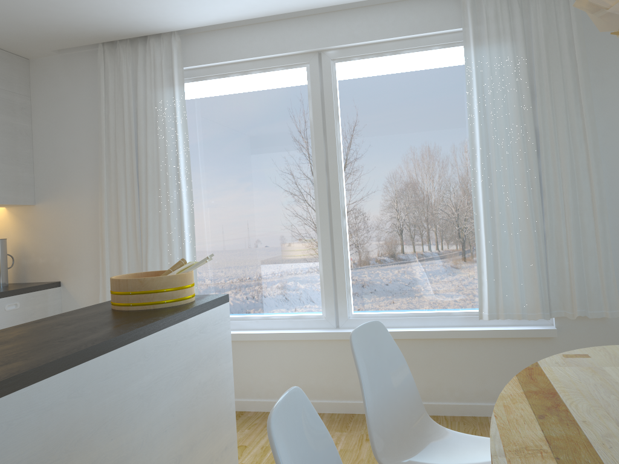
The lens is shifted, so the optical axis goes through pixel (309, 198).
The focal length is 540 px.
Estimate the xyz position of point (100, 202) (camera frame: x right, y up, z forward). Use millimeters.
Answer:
(-1551, -33, 3961)

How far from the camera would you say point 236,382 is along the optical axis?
3.74 m

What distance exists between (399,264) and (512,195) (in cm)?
85

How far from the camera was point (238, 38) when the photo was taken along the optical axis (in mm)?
3807

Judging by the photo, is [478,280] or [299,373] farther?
[299,373]

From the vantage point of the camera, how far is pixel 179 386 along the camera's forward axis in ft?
6.99

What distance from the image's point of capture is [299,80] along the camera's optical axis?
3788mm

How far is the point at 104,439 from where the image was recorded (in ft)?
5.42

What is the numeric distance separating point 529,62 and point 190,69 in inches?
92.0

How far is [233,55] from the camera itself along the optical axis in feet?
12.5

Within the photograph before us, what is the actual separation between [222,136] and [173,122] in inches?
14.2

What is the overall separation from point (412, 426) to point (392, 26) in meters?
2.54

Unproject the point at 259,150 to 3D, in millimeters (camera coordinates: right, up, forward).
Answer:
(-363, 342, 3845)

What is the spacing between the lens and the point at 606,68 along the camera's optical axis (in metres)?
3.24

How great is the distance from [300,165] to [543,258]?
1674 mm

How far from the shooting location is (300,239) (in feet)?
12.3

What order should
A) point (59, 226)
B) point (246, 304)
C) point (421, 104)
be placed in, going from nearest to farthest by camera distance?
point (421, 104) → point (246, 304) → point (59, 226)

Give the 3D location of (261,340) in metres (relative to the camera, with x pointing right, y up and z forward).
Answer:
(-0.33, -0.99, 3.70)

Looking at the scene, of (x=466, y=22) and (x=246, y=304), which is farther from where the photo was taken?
(x=246, y=304)

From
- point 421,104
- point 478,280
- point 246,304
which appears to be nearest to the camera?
point 478,280

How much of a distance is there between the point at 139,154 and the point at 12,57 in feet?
4.22

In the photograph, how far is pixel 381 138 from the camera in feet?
11.9
